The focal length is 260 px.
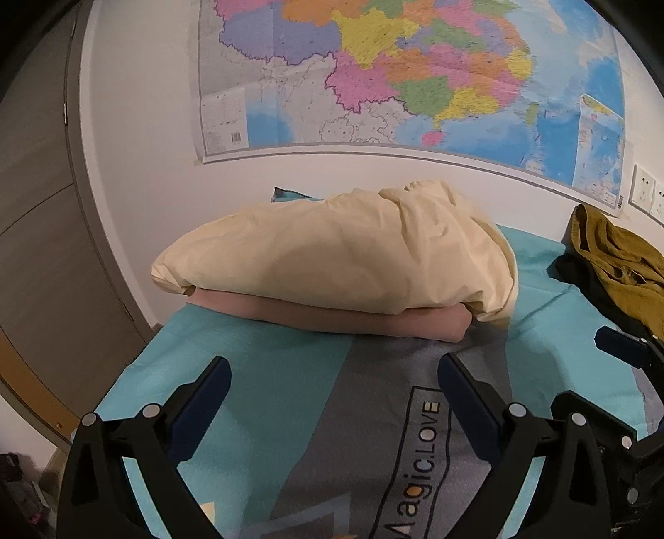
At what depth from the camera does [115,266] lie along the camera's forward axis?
928 millimetres

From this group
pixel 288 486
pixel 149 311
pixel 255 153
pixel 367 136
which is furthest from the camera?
pixel 149 311

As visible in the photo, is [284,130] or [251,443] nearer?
[251,443]

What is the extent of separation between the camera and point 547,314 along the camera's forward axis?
0.24 m

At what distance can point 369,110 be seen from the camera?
1.133 feet

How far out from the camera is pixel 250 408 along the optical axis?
0.19m

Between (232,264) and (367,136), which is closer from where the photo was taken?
(232,264)

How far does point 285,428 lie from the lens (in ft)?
0.59

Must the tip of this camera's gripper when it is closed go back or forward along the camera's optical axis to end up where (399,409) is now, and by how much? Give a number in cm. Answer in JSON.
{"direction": "forward", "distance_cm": 5.8}

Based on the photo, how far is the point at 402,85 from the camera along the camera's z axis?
29.8 cm

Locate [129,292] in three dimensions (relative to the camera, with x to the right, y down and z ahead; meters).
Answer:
(-1.061, 0.039, 1.041)

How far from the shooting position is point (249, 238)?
0.26 meters

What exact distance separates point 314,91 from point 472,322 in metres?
0.43

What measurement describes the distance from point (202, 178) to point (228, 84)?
0.803 feet

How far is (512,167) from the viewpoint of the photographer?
1.020ft

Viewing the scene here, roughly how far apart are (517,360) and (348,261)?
199 mm

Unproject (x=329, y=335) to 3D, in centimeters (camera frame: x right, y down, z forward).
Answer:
(-0.2, 5.1, 25.7)

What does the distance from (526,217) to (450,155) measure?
175 mm

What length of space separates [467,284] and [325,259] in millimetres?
127

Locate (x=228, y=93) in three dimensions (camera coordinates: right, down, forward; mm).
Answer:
(-212, -391, 384)

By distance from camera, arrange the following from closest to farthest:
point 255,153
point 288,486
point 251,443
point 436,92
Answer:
point 288,486 < point 251,443 < point 436,92 < point 255,153

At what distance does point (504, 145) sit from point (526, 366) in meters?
0.33

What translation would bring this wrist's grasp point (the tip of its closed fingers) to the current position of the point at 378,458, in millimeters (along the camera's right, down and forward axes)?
(34, 90, 23)

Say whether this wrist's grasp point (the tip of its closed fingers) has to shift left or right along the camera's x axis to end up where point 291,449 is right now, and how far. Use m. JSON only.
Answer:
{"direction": "left", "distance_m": 0.030}

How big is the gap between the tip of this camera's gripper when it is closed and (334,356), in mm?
112

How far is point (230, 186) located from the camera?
1.716ft
